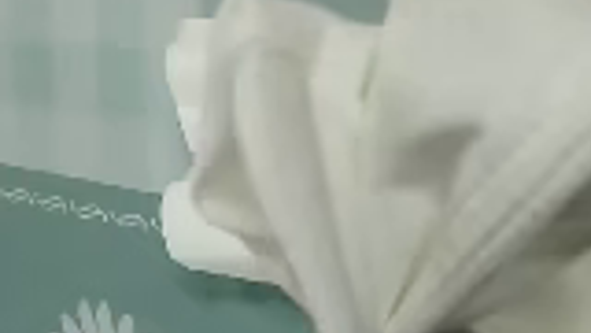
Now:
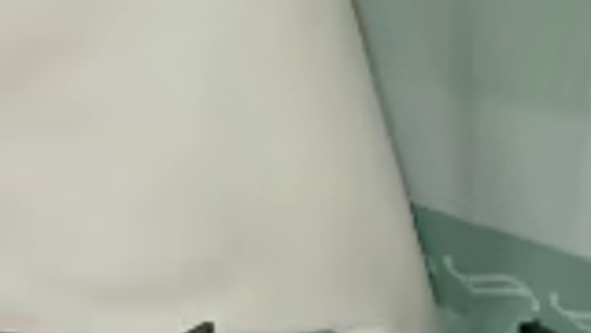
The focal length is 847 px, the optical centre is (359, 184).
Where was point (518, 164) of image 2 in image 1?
out of view
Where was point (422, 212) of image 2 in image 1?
out of view
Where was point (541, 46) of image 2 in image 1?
out of view
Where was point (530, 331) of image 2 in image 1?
on the gripper
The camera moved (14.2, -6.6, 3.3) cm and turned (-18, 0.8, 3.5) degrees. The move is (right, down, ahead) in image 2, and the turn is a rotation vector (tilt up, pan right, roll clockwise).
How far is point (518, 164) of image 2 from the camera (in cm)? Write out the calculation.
In image 1: out of view, so can't triangulate
Estimated depth ≈ 23.1 cm
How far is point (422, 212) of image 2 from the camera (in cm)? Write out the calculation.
In image 1: out of view, so can't triangulate
Estimated depth ≈ 25.5 cm
